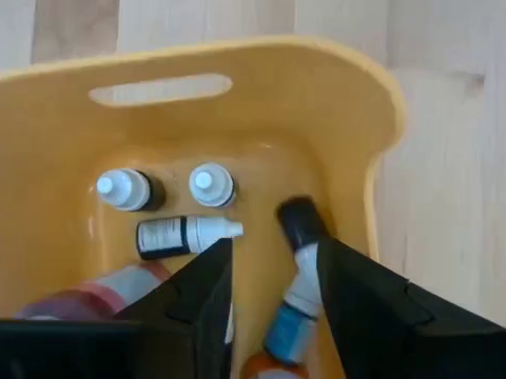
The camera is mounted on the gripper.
Question: In the real world, how wide is the white cap at <211, 180>?
Answer: Approx. 18mm.

Question: Depth to the white-capped bottle at <182, 235>, please.
Answer: Approx. 147mm.

